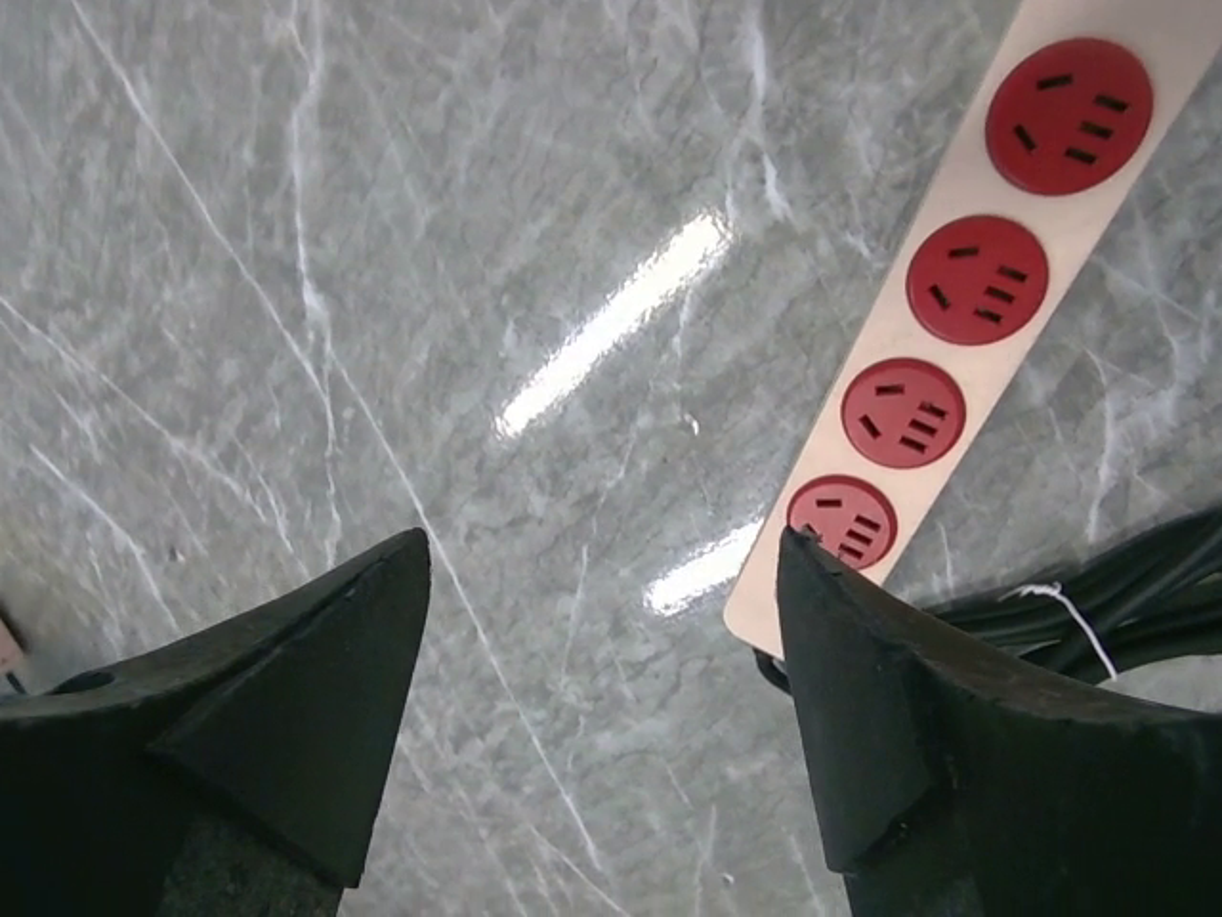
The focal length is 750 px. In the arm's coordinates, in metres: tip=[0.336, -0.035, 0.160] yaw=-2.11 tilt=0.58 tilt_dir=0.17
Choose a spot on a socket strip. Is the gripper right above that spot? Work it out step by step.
Socket strip: at (1173, 37)
Going straight down, the gripper lands at: (775, 345)
Gap right in the picture ≈ 0.094 m
Gap up in the picture ≈ 0.094 m
Picture right, in the arm's axes = (cos(yaw), sin(yaw)) = (cos(-2.11), sin(-2.11)) = (-0.513, -0.858)
Picture up, in the arm's axes = (-sin(yaw), cos(yaw)) = (0.858, -0.513)
Move = gap right * picture right + gap up * picture up = 0.094 * (-0.513, -0.858) + 0.094 * (0.858, -0.513) = (0.032, -0.129) m
Goal = tip + move = (0.336, -0.035) + (0.032, -0.129) = (0.368, -0.164) m
Length of the move = sqrt(0.032^2 + (-0.129)^2) = 0.133 m
Lined up (within 0.02 m)? 0.133 >= 0.02, so no
